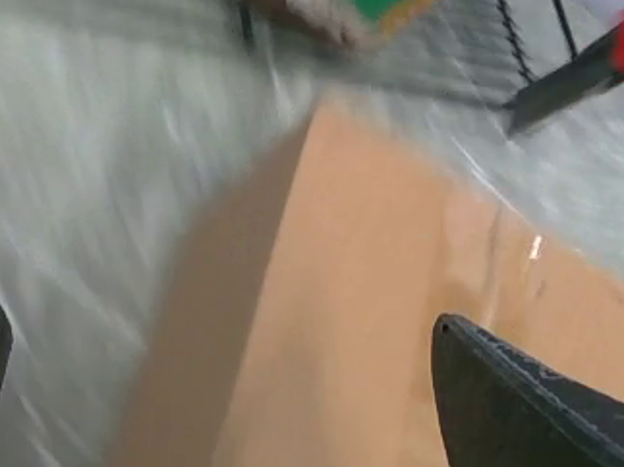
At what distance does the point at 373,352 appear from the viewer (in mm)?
226

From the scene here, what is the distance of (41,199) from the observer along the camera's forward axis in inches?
11.75

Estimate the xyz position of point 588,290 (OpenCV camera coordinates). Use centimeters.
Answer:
(10.3, 2.1, 29.3)

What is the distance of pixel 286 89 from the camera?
400 millimetres

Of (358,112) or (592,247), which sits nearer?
(358,112)

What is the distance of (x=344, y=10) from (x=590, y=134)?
24.9 centimetres

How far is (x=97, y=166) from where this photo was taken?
1.045 ft

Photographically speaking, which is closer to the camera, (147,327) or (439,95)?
(147,327)

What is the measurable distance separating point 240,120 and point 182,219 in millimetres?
68

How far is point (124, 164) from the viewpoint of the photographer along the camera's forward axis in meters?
0.327

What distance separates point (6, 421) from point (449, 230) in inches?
6.64

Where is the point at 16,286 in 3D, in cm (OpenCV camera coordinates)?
(-11.3, 2.0, 27.9)

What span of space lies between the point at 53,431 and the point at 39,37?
17.3 centimetres

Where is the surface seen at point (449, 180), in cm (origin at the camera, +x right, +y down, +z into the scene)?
(4.8, -1.9, 27.3)

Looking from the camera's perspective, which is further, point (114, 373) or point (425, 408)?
point (114, 373)

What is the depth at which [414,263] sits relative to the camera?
0.815 feet

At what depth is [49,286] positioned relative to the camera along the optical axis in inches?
11.26

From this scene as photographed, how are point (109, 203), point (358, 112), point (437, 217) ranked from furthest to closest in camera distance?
point (358, 112) > point (109, 203) > point (437, 217)

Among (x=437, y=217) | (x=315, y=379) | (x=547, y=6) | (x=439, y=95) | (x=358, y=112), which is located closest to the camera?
(x=315, y=379)

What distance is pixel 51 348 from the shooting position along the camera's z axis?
277 millimetres

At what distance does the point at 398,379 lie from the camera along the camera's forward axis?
0.227m

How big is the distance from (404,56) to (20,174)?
25.4 centimetres

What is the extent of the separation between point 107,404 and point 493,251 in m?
0.153
